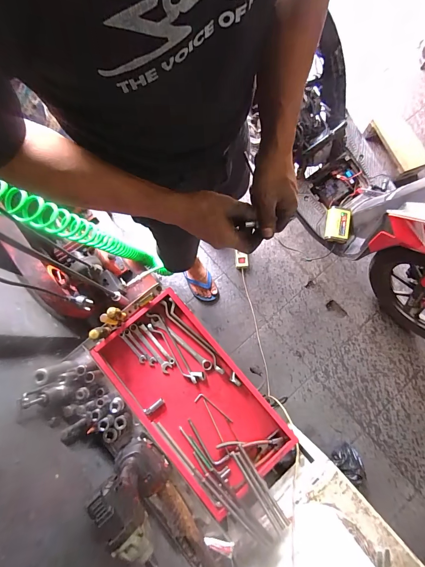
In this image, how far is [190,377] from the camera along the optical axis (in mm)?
720

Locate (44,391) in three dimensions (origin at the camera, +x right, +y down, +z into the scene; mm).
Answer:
(-332, 215, 561)

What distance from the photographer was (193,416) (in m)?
0.711

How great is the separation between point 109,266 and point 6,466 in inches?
23.07

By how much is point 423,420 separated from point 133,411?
122.5cm

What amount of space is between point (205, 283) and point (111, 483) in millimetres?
870

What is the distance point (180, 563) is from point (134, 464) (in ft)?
0.763

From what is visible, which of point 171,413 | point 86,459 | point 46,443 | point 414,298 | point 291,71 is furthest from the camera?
point 414,298

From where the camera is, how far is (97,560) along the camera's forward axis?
0.436m

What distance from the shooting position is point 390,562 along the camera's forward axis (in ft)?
2.380

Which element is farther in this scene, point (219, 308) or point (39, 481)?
point (219, 308)

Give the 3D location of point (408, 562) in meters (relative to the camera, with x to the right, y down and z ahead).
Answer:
(0.505, 0.718, 0.729)

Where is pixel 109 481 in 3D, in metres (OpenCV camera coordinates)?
(-0.168, 0.322, 0.461)

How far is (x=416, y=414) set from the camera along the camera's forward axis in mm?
1196

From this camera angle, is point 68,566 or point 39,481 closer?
point 68,566

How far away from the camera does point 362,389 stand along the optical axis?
1221mm

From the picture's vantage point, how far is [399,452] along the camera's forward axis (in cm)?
115.9

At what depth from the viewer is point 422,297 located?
102.1 cm

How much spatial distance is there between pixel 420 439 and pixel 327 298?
67.6 centimetres

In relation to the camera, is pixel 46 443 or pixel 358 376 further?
pixel 358 376

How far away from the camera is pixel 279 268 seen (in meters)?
1.327

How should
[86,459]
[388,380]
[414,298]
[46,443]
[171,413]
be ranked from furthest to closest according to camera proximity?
1. [388,380]
2. [414,298]
3. [171,413]
4. [86,459]
5. [46,443]

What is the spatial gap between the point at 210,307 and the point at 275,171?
0.940 meters
